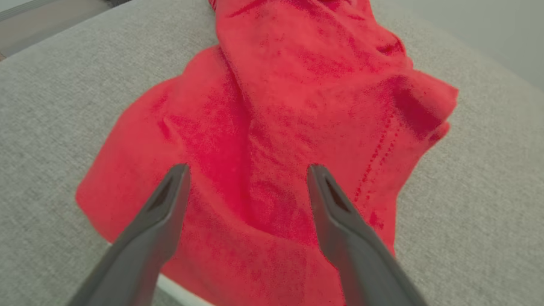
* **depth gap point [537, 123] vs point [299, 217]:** 13 cm.
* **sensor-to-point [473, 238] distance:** 16 cm.
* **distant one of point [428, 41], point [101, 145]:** Point [428, 41].
